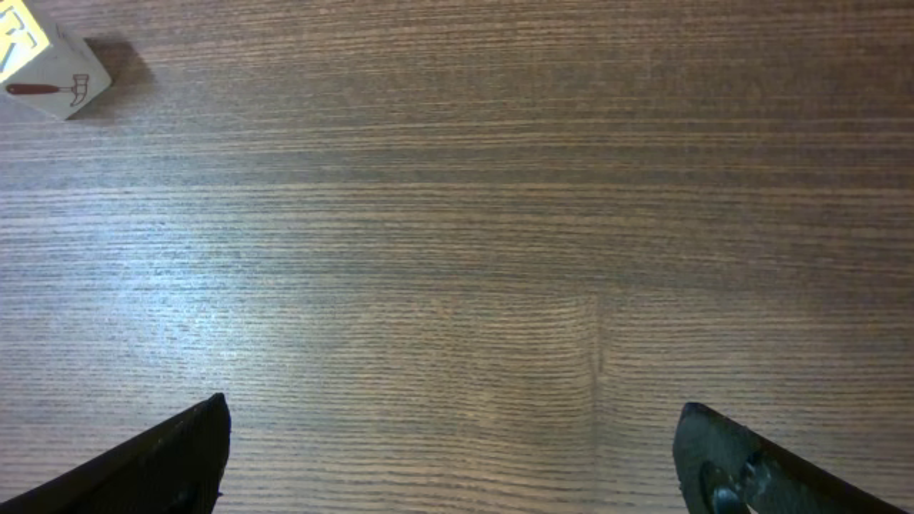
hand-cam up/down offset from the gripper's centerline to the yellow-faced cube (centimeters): up by 5.9
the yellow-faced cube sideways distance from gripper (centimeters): left by 16.5
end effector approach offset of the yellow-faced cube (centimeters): 13.0
